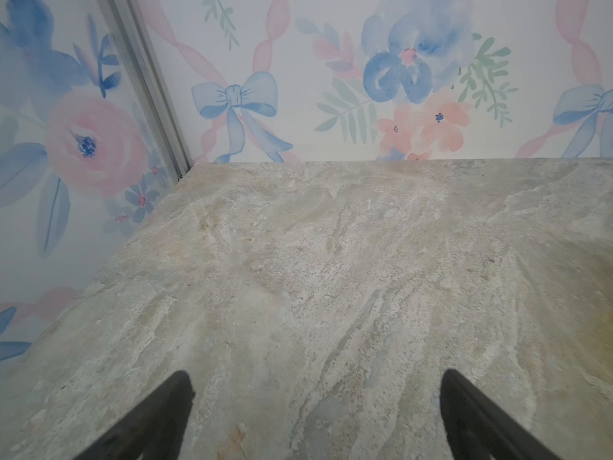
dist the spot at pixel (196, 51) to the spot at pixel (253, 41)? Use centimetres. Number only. 8.9
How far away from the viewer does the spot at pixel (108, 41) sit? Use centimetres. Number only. 34.9
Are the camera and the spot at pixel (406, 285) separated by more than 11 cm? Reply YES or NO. YES
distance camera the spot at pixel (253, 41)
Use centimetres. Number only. 38.0
